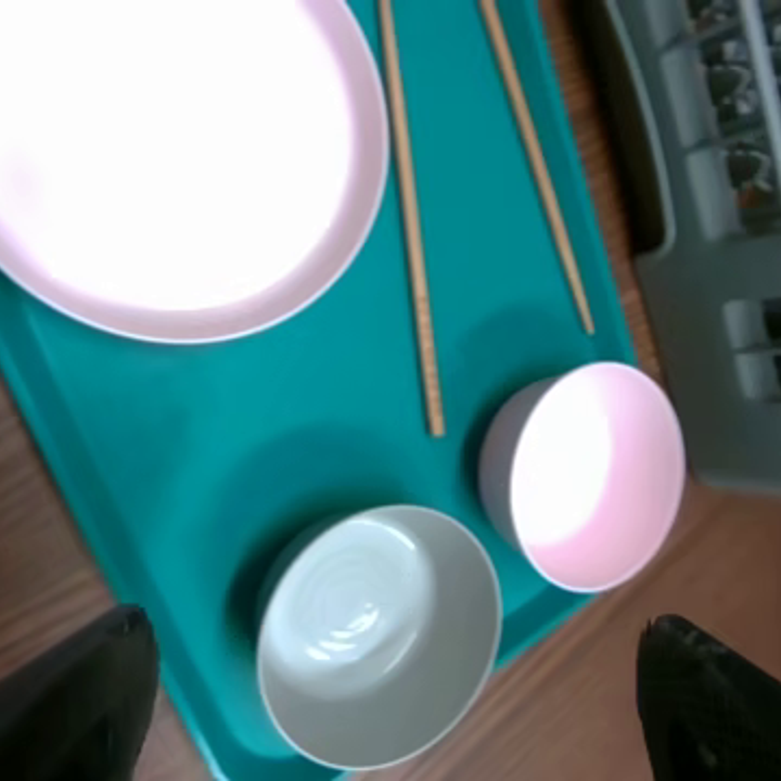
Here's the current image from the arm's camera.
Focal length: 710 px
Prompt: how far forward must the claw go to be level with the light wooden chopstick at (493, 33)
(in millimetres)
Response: 349 millimetres

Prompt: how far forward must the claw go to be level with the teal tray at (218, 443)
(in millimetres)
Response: 208 millimetres

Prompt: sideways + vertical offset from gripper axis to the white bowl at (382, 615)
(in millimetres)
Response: left: 9 millimetres, down: 187 millimetres

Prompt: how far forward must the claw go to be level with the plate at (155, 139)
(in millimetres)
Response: 245 millimetres

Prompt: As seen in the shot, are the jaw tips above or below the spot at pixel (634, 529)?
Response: below

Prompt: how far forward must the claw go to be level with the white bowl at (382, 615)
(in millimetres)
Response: 202 millimetres

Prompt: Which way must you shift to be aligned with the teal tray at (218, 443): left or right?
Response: left

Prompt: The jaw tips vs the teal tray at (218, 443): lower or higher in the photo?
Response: lower

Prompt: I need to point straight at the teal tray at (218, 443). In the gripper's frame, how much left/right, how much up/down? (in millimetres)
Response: left: 83 millimetres, down: 90 millimetres

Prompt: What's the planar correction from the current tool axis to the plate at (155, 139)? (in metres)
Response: left: 0.104 metres, up: 0.037 metres

